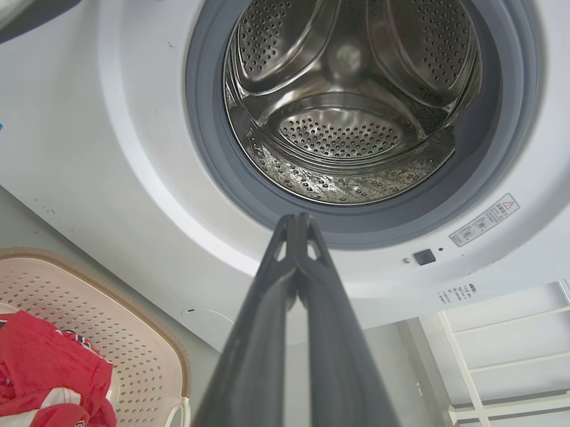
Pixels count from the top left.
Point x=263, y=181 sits 43.1 centimeters from the camera.
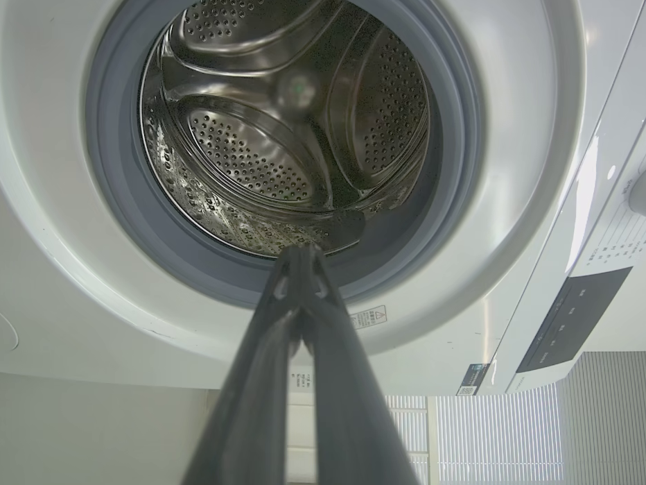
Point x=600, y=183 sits 29.8 centimeters from the camera.
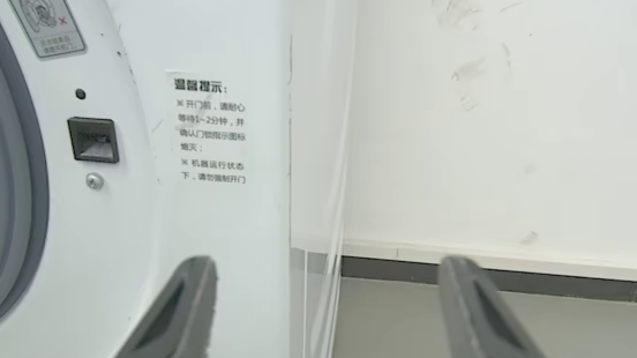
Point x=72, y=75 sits 27.1 centimeters from the camera.
